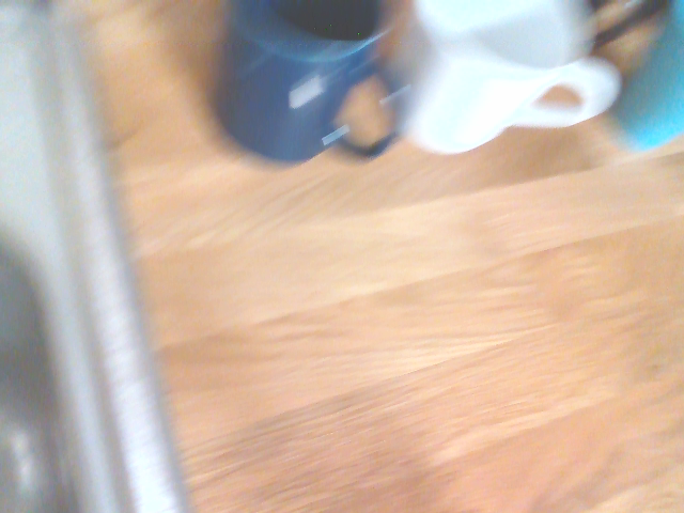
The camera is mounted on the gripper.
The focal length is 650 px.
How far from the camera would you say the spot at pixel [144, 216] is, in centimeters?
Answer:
About 34 cm
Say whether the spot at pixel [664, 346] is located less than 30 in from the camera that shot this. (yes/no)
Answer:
Yes
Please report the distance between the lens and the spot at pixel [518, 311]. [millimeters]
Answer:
About 378 mm
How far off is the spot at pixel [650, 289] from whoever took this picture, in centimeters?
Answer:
About 41 cm
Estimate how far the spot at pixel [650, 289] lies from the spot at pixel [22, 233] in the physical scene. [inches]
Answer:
About 14 in
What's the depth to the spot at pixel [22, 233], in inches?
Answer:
About 12 in
